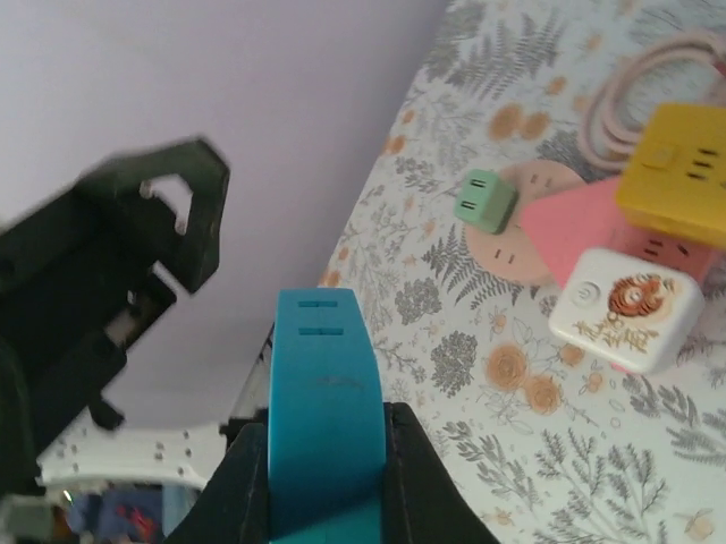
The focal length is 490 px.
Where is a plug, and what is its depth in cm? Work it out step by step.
Pixel: (488, 195)
Opposite edges: (475, 225), (497, 174)
Size in the image = √((497 - 475)² + (225 - 174)²) = 56 px
Real size ≈ 4.1 cm
Depth = focal length × real size / size in the image = 490 × 4.1 / 56 = 35.9 cm
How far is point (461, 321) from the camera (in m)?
0.47
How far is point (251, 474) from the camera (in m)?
0.07
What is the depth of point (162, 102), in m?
0.62
